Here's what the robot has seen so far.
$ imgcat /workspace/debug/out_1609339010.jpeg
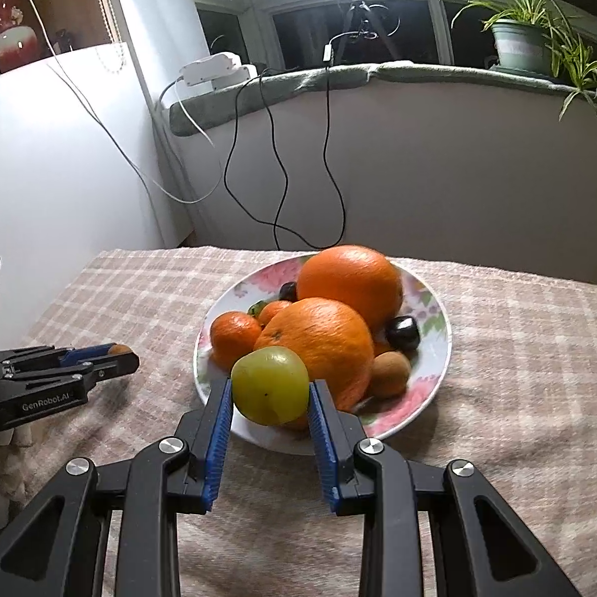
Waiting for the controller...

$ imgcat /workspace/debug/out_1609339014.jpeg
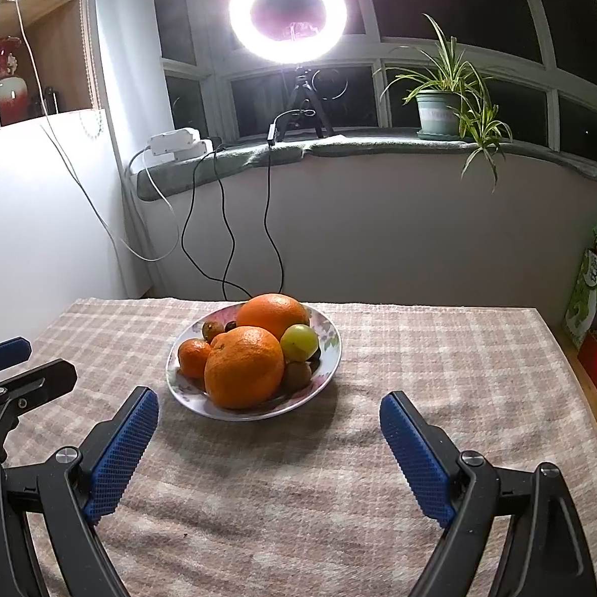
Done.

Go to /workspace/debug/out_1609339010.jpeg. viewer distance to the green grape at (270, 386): 10.9 cm
